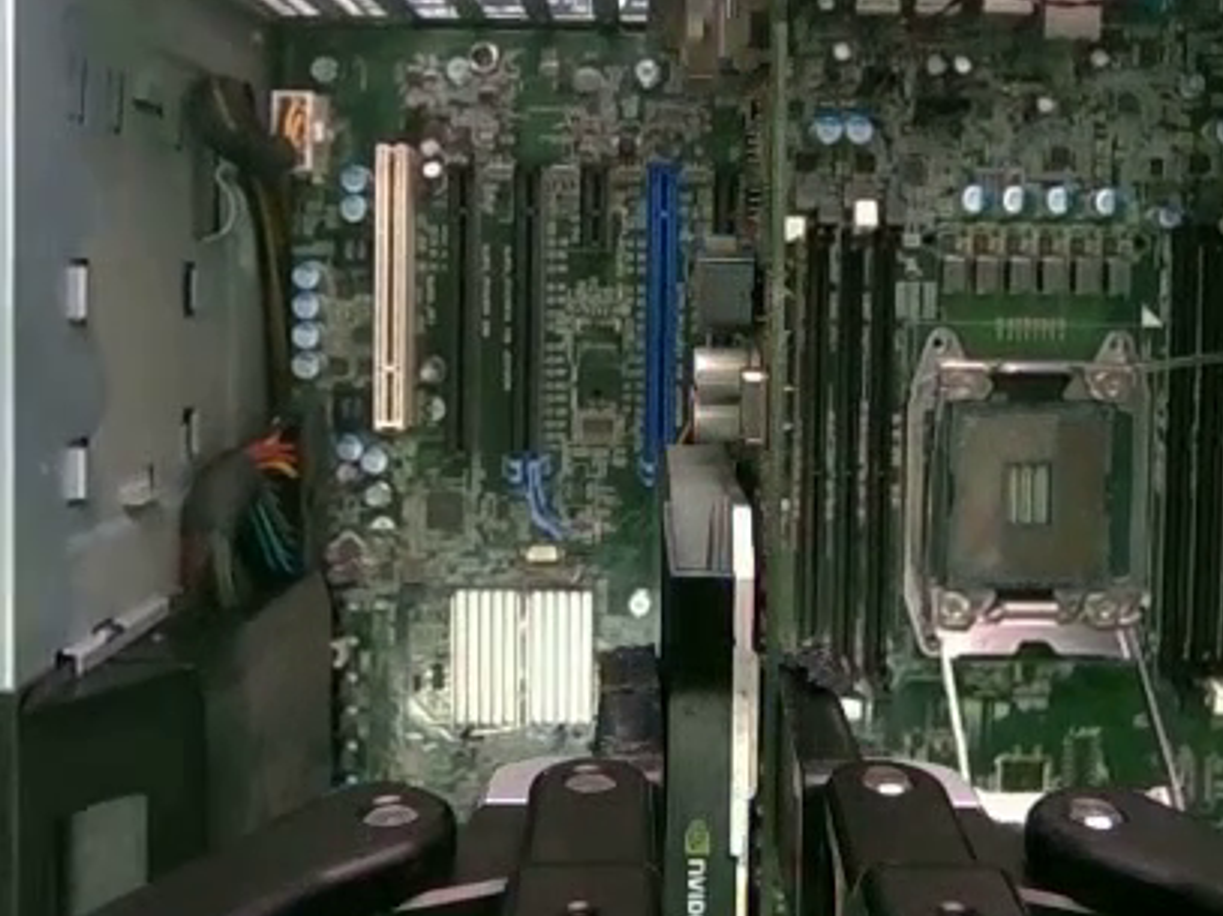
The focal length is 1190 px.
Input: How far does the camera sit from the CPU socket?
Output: 370 millimetres
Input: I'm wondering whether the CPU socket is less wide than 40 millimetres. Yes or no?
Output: no
